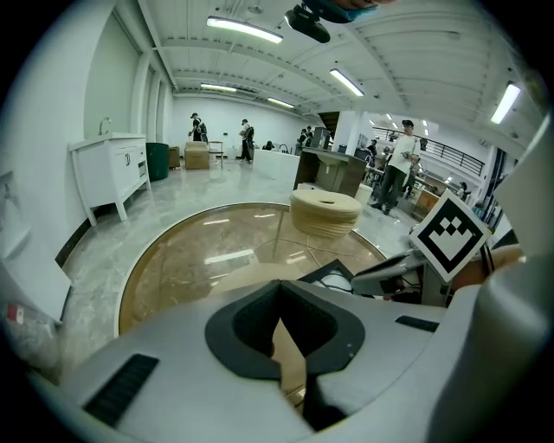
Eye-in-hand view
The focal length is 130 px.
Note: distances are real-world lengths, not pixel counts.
How far off is point <326, 234> from point <241, 114>? No need to be exact. Reply in plain English. A straight line from point <241, 114> to point <326, 234> would be 21 feet long.
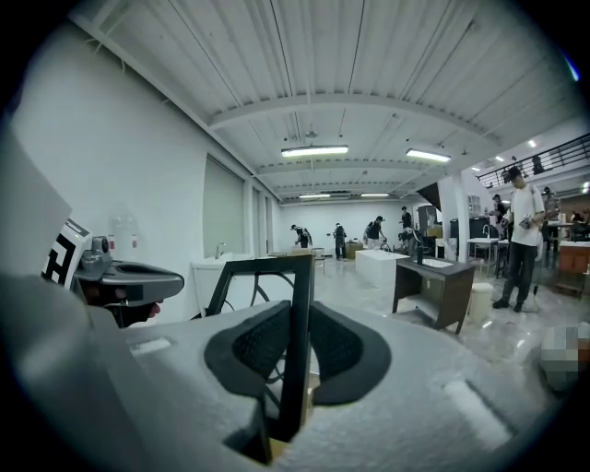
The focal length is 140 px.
How far off is point <354, 201> from point <249, 206>? No need to be exact. Reply in plain English. A straight line from point <249, 206> to point <354, 201> would be 12 feet long.
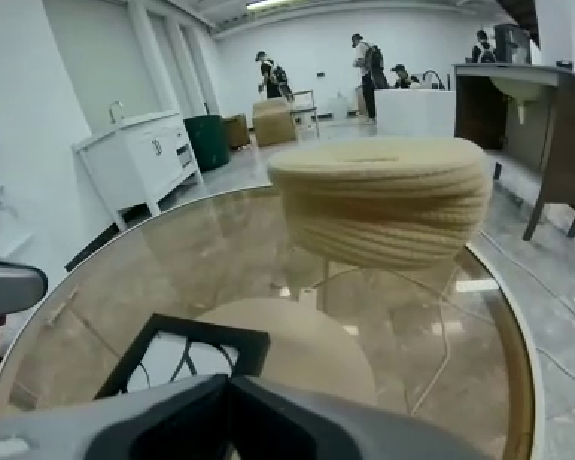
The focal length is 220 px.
How far off is point <78, 253> from point <386, 130>? No need to be exact. Reply in plain English. A straight line from point <386, 130> to point <78, 253> would be 13 feet long.
